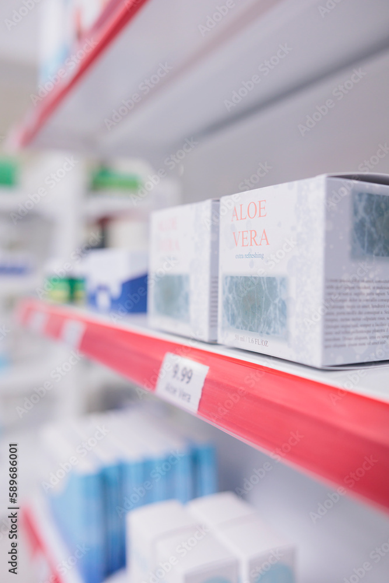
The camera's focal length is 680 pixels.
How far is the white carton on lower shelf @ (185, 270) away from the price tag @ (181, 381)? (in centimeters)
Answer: 8.4
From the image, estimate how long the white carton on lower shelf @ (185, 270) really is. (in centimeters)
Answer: 8.3
